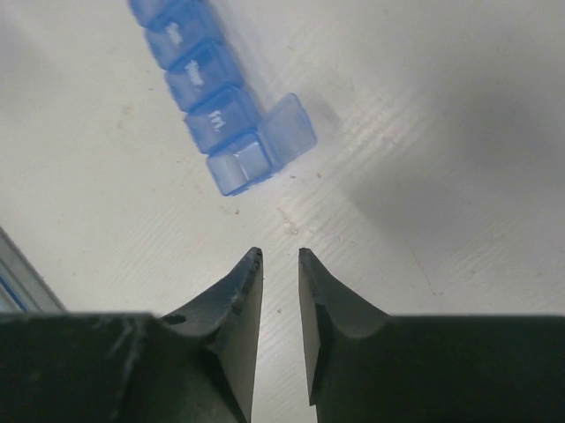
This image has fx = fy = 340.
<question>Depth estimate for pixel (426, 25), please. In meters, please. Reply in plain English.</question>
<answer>Along the camera's viewing axis, pixel (426, 25) is 0.171 m out.</answer>
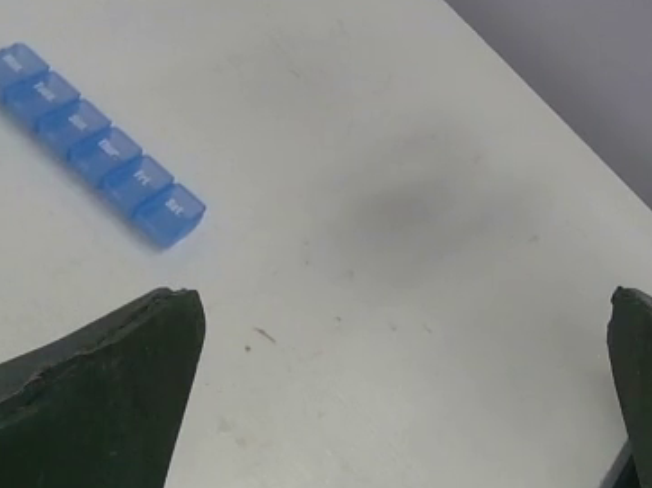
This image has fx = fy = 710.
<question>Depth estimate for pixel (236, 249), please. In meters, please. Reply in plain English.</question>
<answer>Along the camera's viewing axis, pixel (236, 249) is 0.492 m out.</answer>
